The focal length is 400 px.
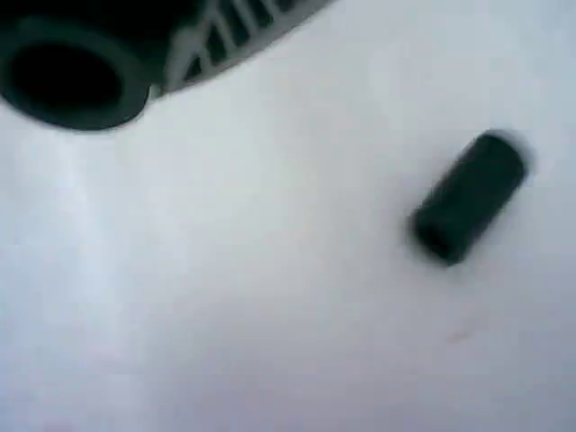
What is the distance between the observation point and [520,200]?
205 millimetres

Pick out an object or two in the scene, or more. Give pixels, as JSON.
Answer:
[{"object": "held sleeve", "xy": [67, 77]}]

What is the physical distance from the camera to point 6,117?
22.5 cm

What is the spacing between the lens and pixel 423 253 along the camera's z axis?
219mm

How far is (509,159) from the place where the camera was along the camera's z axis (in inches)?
7.30
